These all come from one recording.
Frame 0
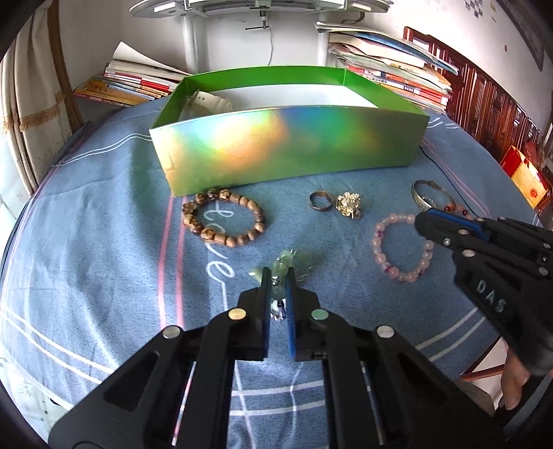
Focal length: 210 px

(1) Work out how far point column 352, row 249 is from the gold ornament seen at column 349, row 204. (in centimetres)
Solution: 3.8 centimeters
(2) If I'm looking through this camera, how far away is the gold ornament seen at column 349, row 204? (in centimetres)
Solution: 16.7 centimeters
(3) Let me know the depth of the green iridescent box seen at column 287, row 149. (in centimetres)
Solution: 17.1 centimeters
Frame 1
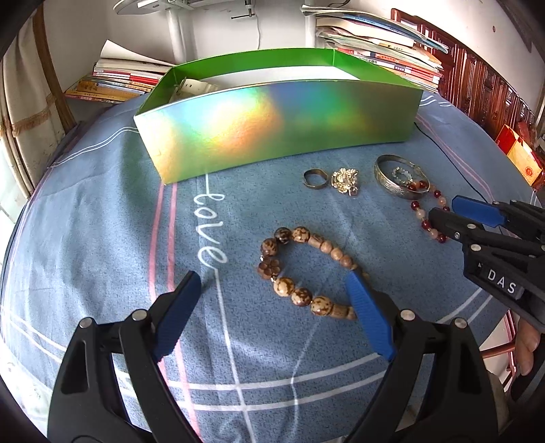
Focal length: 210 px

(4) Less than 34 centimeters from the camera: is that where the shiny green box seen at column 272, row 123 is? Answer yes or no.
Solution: yes
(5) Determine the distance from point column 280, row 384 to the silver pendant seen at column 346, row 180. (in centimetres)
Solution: 14.4 centimeters
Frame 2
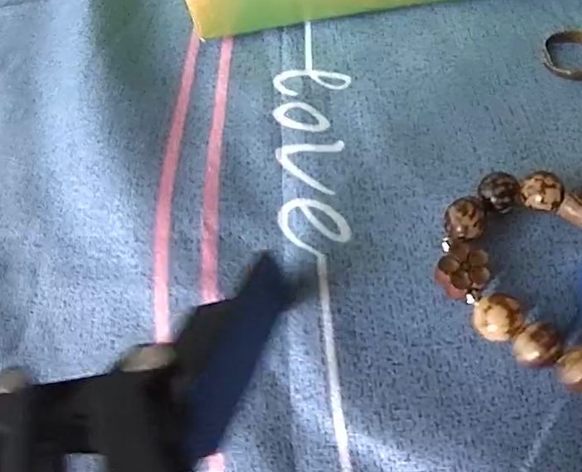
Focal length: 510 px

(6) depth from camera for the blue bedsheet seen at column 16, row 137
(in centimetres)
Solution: 18.4 centimeters
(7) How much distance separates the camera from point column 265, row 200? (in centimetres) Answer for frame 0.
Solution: 18.2 centimeters
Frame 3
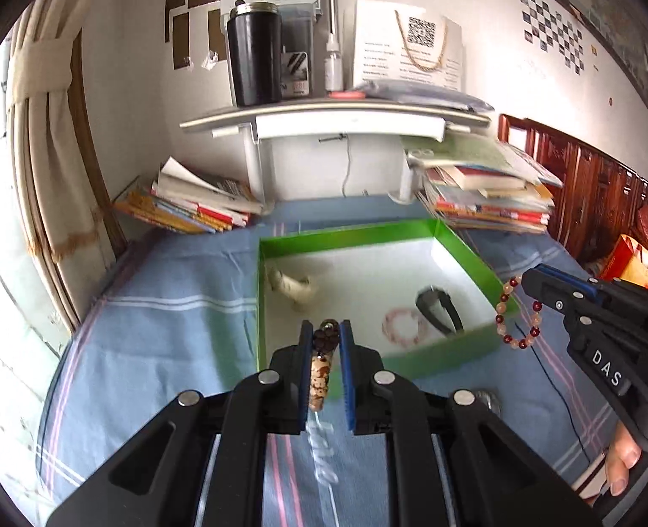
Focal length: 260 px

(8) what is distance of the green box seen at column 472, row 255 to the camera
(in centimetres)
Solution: 30.3 centimeters
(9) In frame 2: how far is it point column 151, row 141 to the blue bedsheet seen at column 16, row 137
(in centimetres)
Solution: 7.0 centimeters
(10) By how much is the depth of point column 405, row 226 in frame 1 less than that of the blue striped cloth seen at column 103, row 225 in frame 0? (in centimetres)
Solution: 2.4 centimeters
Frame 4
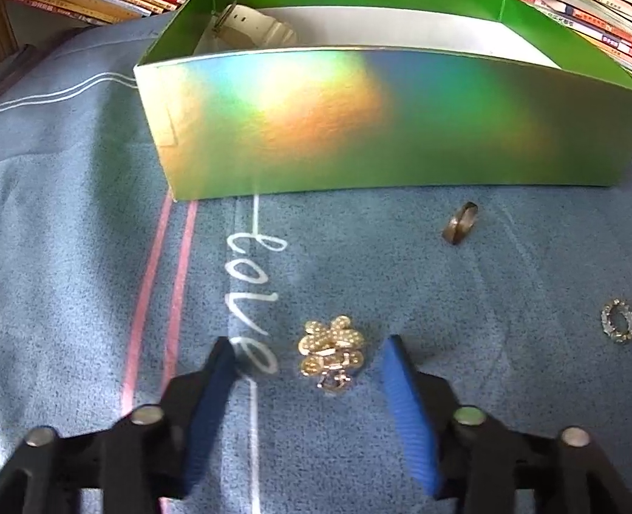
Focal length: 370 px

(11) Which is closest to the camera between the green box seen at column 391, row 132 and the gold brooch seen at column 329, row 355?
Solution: the gold brooch
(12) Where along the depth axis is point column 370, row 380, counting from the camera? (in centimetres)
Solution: 12.3 centimeters
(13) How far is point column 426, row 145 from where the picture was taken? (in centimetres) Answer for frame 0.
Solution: 26.1 centimeters
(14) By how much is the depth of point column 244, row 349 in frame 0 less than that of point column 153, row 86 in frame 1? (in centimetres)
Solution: 28.8 centimeters
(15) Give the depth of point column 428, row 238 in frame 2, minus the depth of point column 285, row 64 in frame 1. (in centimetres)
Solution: -14.7 centimeters
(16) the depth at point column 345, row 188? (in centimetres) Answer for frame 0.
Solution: 19.4 centimeters
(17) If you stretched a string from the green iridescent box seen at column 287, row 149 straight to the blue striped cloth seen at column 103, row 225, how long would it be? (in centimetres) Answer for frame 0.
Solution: 19.4 centimeters
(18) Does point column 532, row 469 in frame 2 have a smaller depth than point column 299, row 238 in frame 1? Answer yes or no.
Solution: yes
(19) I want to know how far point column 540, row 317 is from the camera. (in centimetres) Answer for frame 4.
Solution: 13.7 centimeters
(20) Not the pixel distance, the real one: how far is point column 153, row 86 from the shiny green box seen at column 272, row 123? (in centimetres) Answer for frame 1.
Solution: 40.1 centimeters
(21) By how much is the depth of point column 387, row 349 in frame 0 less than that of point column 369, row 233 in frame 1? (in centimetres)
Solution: 8.3 centimeters
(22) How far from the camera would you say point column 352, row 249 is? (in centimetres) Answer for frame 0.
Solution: 15.2 centimeters
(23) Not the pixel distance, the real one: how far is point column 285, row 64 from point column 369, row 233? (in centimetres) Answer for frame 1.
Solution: 29.7 centimeters
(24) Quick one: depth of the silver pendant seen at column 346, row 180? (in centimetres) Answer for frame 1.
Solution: 15.3 centimeters
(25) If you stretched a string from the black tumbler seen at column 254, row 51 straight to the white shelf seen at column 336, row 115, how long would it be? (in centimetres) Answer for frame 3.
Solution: 14.6 centimeters
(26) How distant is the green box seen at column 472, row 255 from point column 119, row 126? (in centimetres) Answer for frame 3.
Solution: 72.1 centimeters
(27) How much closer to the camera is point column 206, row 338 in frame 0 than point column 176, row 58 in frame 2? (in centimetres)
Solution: 12.1 centimeters
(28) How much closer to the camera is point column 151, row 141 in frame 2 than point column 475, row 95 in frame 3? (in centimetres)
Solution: 33.3 centimeters
